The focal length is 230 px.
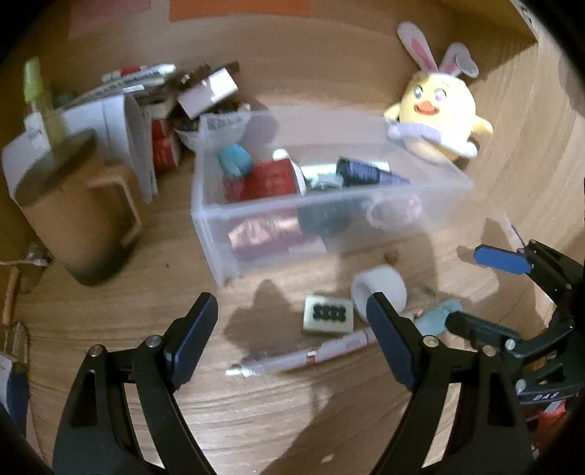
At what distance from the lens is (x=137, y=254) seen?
0.581 feet

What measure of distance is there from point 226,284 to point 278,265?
44 mm

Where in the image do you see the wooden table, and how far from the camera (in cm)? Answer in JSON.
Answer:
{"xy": [255, 420], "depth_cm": 10.4}

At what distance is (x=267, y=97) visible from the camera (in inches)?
12.39

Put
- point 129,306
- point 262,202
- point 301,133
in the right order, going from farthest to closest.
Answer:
point 301,133
point 129,306
point 262,202

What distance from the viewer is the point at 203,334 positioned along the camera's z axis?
9.0 centimetres

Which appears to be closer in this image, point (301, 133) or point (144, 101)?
point (144, 101)

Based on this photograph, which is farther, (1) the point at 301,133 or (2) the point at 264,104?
(2) the point at 264,104

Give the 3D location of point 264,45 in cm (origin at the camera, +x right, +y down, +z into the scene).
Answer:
(-4.2, -28.7, 24.5)

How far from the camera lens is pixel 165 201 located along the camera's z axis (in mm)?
227

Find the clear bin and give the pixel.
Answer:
(329,219)

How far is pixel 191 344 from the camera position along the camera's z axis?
0.246 ft

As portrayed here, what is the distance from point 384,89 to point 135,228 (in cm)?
46.0

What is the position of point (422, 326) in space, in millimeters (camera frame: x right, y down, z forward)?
(98, 68, 139)

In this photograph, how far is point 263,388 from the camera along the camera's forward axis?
120 millimetres

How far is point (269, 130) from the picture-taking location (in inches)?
9.51

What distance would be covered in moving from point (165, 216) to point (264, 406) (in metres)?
0.202

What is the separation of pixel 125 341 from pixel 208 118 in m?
0.227

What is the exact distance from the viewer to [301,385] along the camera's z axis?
12.4cm
